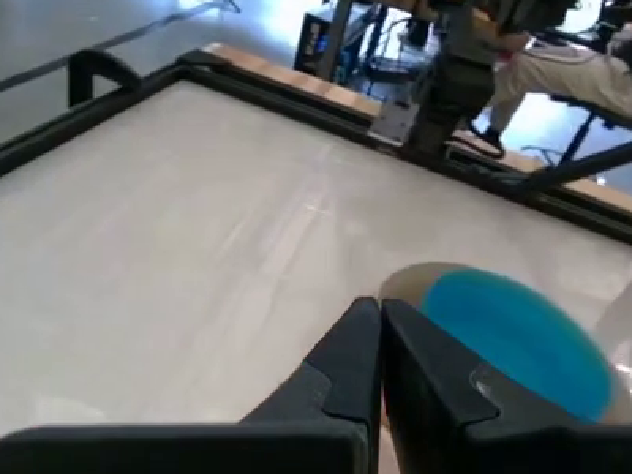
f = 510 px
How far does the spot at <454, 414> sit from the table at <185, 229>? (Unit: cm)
Approx. 43.3 centimetres.
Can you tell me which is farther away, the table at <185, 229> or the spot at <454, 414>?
The table at <185, 229>.
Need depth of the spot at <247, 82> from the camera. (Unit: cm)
Approx. 73.2 centimetres.
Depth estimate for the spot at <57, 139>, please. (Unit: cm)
Approx. 51.0 centimetres.
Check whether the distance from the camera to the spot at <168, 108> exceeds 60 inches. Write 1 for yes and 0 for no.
0
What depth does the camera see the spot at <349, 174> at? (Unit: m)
Approx. 0.635 metres.
